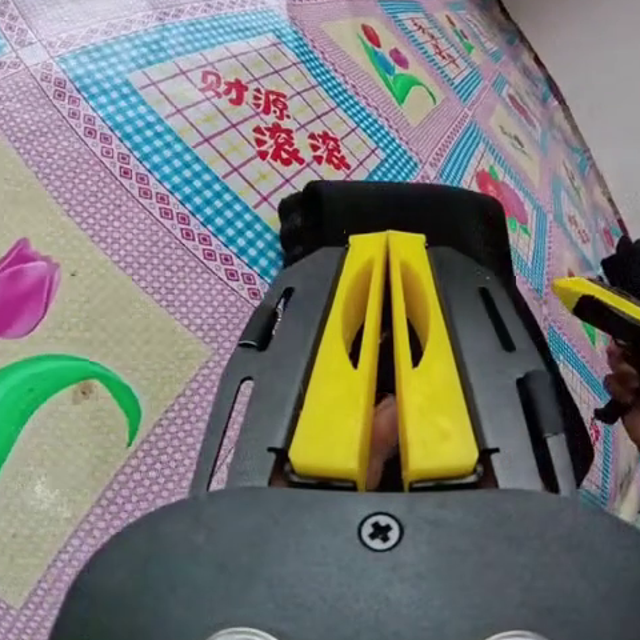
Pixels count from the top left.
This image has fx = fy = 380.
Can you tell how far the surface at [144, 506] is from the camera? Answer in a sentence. The distance from the camera to the surface at [144, 506] comes out to 156 mm.
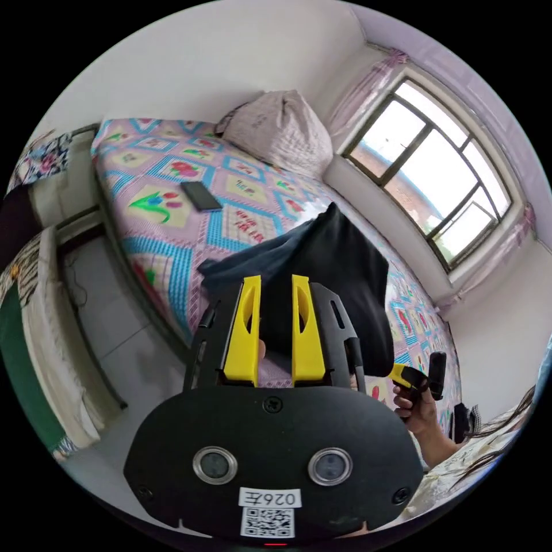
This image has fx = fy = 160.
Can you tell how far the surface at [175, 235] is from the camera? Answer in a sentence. The distance from the camera to the surface at [175, 235] comes out to 219 mm.
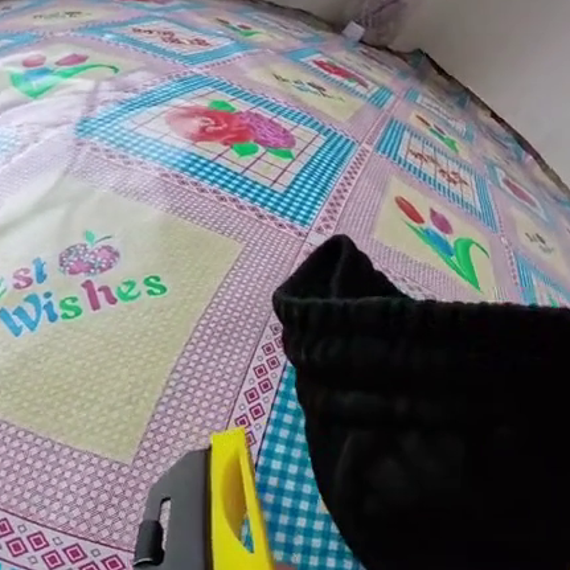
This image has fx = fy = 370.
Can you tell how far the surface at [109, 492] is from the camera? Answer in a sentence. The distance from the camera to the surface at [109, 492] comes out to 151 mm.
